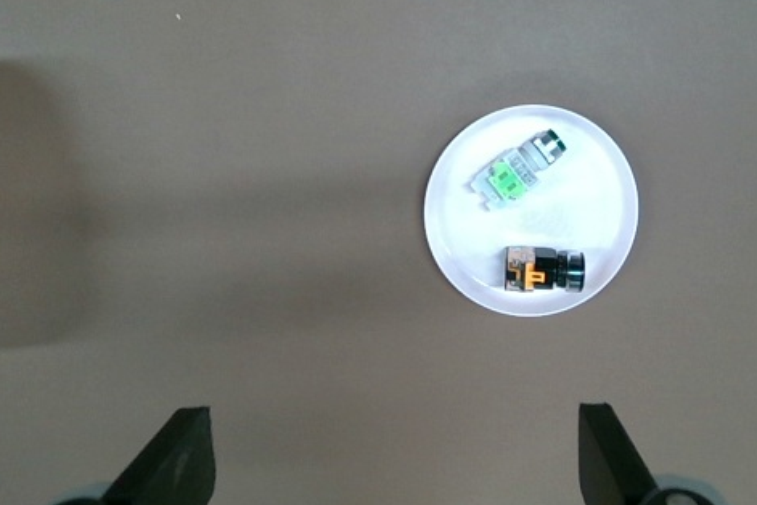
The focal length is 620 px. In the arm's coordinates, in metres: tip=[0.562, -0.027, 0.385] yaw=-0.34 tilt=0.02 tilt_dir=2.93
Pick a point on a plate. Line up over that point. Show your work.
Plate: pixel (581, 208)
Going straight down, the gripper lands at: (427, 209)
Error right in the image ~ 0.134 m
Error up in the image ~ -0.004 m
Image right, in the arm's axes = (cos(yaw), sin(yaw)) = (cos(-0.34), sin(-0.34)) = (0.943, -0.333)
Image up, in the arm's axes = (-sin(yaw), cos(yaw)) = (0.333, 0.943)
Move = error right * image right + error up * image up = 0.134 * (0.943, -0.333) + (-0.004) * (0.333, 0.943) = (0.125, -0.048) m
Target = tip + move = (0.562, -0.027) + (0.125, -0.048) = (0.687, -0.075) m
Length of the move = sqrt(0.125**2 + (-0.048)**2) = 0.134 m
Lined up before moving (within 0.02 m)? 0.134 >= 0.02, so no
